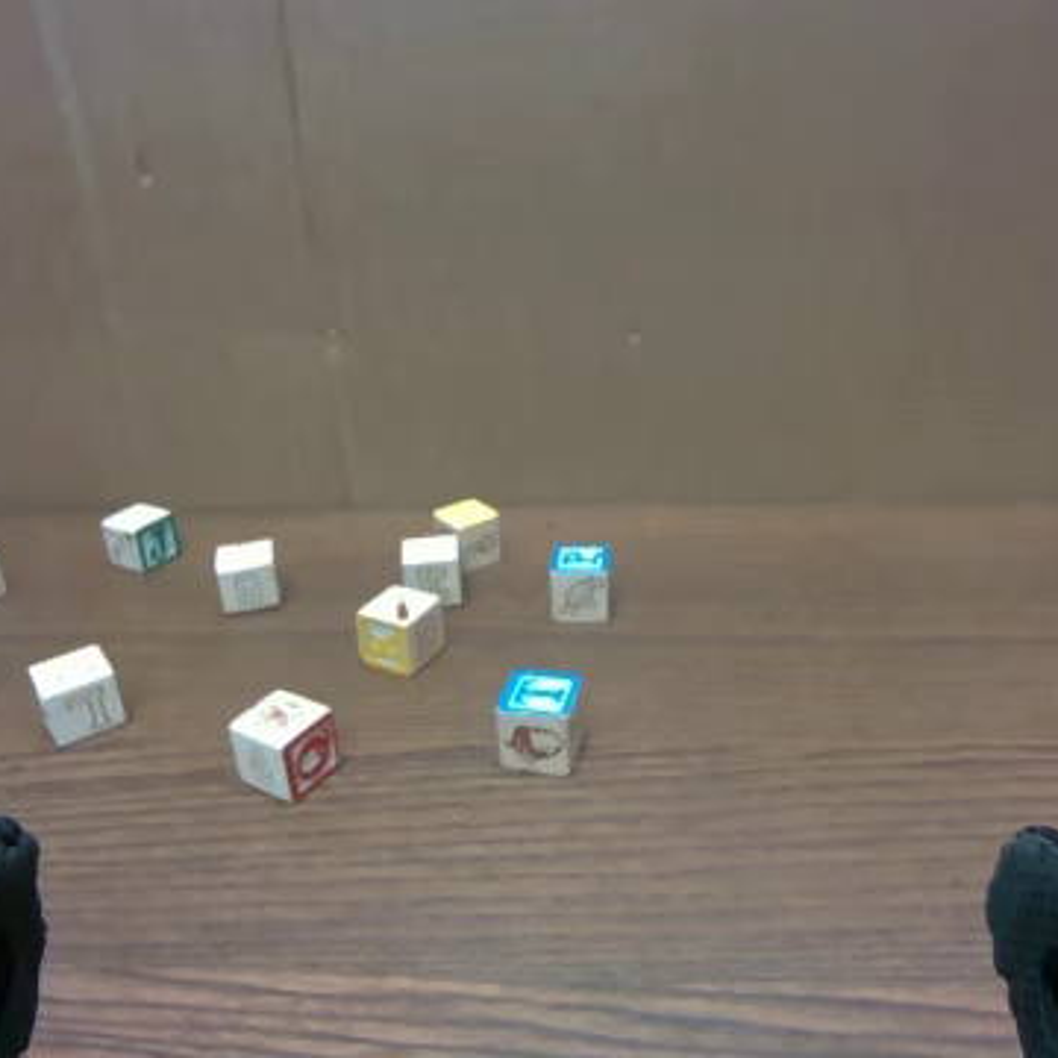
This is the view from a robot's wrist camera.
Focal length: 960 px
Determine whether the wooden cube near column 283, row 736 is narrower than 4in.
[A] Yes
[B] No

A

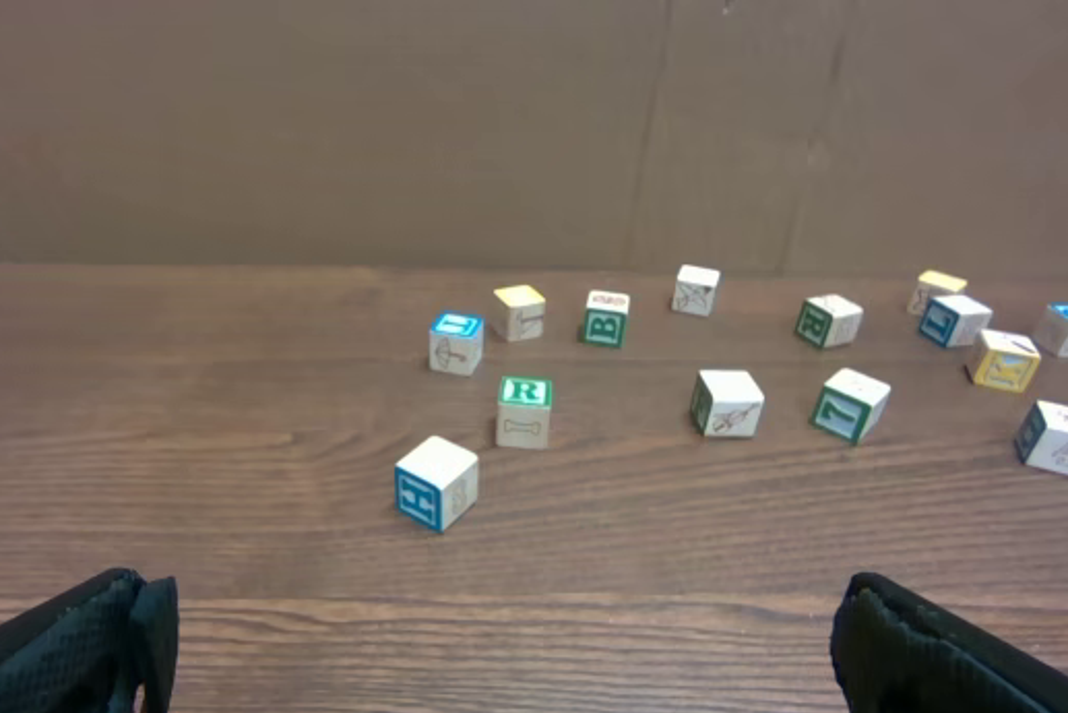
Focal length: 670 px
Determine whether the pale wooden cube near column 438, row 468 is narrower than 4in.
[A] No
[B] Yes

B

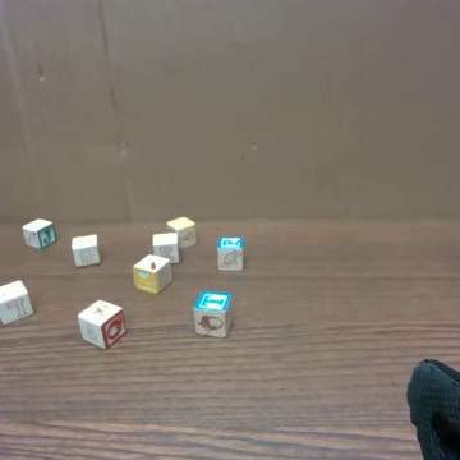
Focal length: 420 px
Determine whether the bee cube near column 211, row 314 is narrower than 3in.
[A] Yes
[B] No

A

